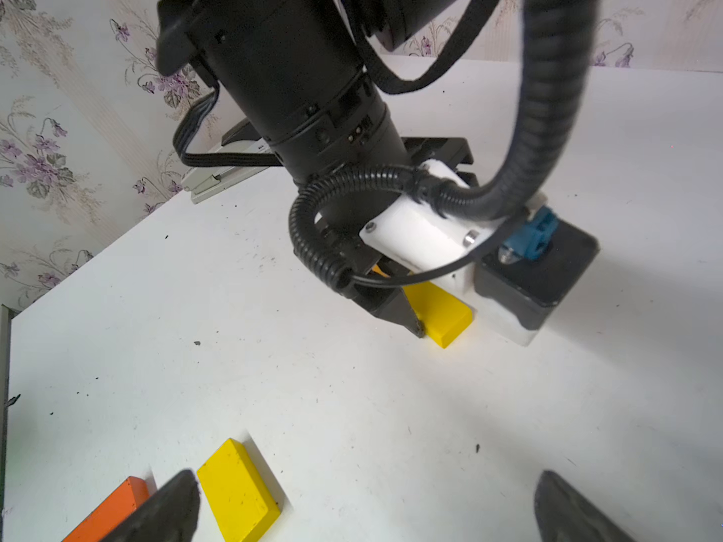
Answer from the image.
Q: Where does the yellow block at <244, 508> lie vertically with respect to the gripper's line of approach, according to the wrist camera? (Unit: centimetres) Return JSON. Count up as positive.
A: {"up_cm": -11.2}
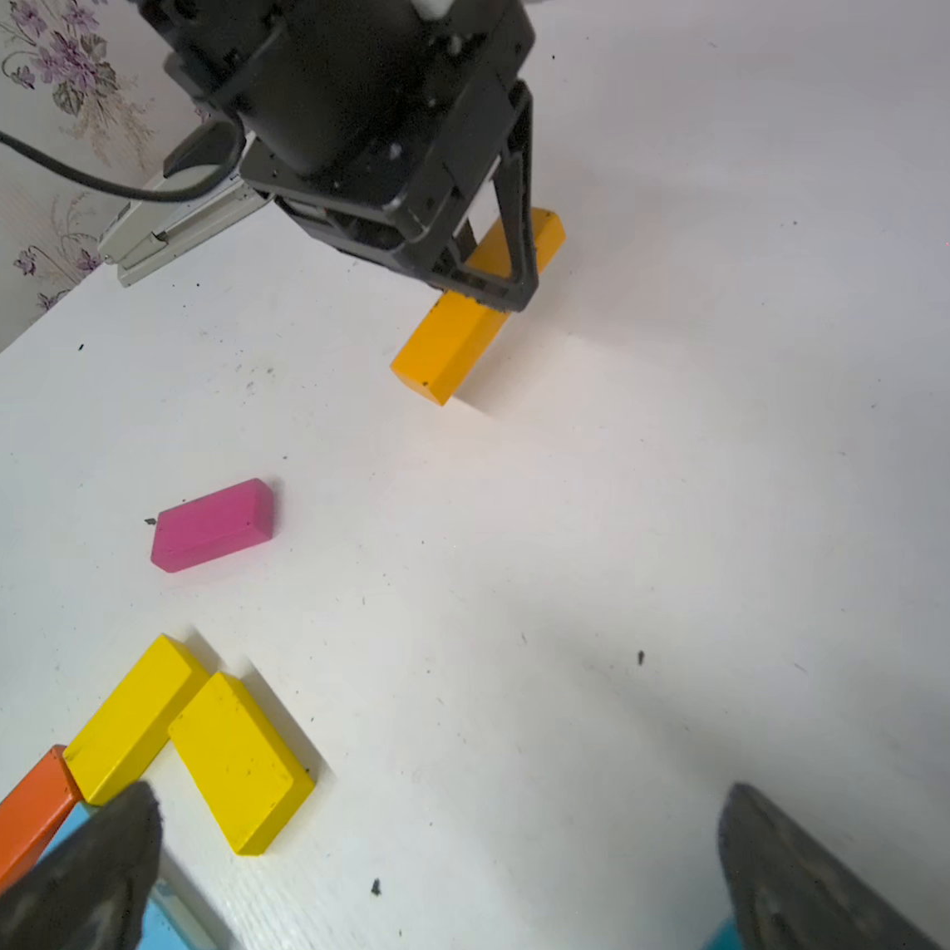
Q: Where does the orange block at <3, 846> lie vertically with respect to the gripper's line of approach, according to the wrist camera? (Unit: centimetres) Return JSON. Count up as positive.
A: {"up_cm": -13.2}
